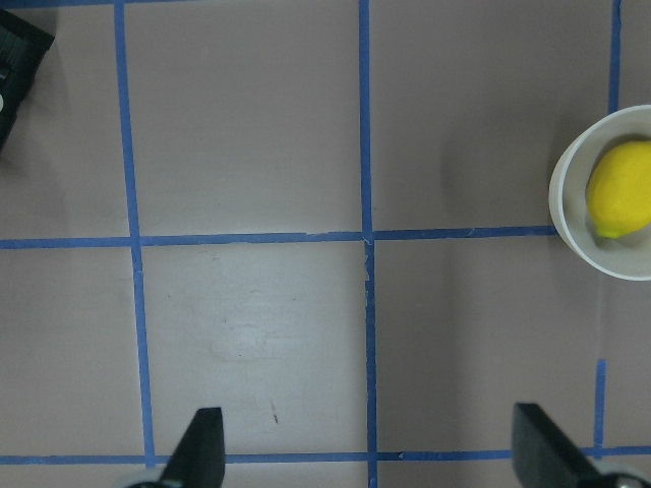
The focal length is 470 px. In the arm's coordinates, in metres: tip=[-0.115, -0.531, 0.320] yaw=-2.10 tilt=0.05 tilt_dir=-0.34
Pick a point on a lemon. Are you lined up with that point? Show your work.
Lemon: pixel (620, 180)
Where the gripper would land: (345, 279)
Offset right in the picture ≈ 0.245 m
Offset up in the picture ≈ 0.094 m
Picture right, in the arm's axes = (cos(yaw), sin(yaw)) = (cos(-2.10), sin(-2.10)) = (-0.505, -0.863)
Picture up, in the arm's axes = (-sin(yaw), cos(yaw)) = (0.863, -0.505)
Move = offset right · picture right + offset up · picture up = 0.245 · (-0.505, -0.863) + 0.094 · (0.863, -0.505) = (-0.043, -0.259) m
Goal = tip + move = (-0.115, -0.531) + (-0.043, -0.259) = (-0.158, -0.790) m
Length of the move = √((-0.043)² + (-0.259)²) = 0.263 m
Lined up (within 0.02 m)? 0.263 ≥ 0.02, so no
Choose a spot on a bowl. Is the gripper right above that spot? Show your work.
Bowl: pixel (623, 258)
Where the gripper would land: (345, 279)
Offset right in the picture ≈ 0.268 m
Offset up in the picture ≈ 0.020 m
Picture right, in the arm's axes = (cos(yaw), sin(yaw)) = (cos(-2.10), sin(-2.10)) = (-0.505, -0.863)
Picture up, in the arm's axes = (-sin(yaw), cos(yaw)) = (0.863, -0.505)
Move = offset right · picture right + offset up · picture up = 0.268 · (-0.505, -0.863) + 0.020 · (0.863, -0.505) = (-0.118, -0.241) m
Goal = tip + move = (-0.115, -0.531) + (-0.118, -0.241) = (-0.233, -0.772) m
Length of the move = √((-0.118)² + (-0.241)²) = 0.268 m
Lined up (within 0.02 m)? 0.268 ≥ 0.02, so no
